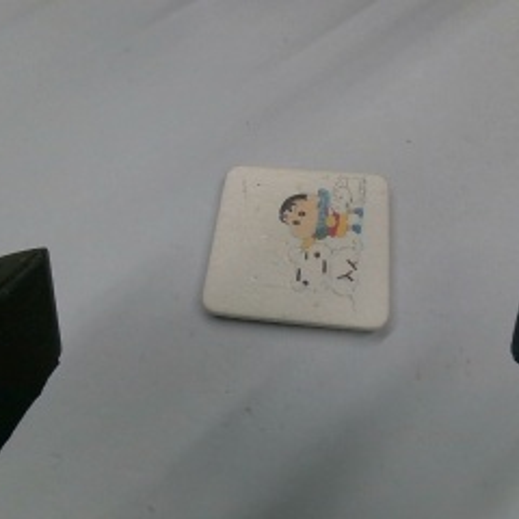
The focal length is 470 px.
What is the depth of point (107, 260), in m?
0.17
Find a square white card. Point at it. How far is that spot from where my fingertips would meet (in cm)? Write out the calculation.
Where the fingertips would meet: pixel (291, 290), depth ≈ 11.4 cm
Square white card: pixel (299, 256), depth ≈ 16.0 cm
Ahead = object depth − fingertip depth = 16.0 − 11.4 = 4.6 cm
Right of the fingertips ≈ 0.7 cm
Down from the fingertips ≈ -0.9 cm
Total distance = √(ahead² + right² + down²) = √(4.6² + 0.7² + (-0.9)²) = 4.7 cm
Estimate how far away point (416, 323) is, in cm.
14.8
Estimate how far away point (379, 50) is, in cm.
20.4
